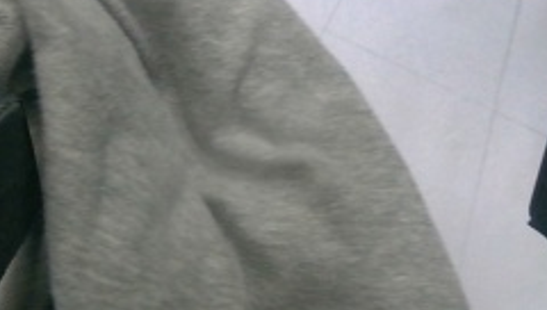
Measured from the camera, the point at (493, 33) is 27.3 cm away.
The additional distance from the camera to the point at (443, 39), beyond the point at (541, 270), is 5.5 cm.
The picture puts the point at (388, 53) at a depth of 24.8 cm.
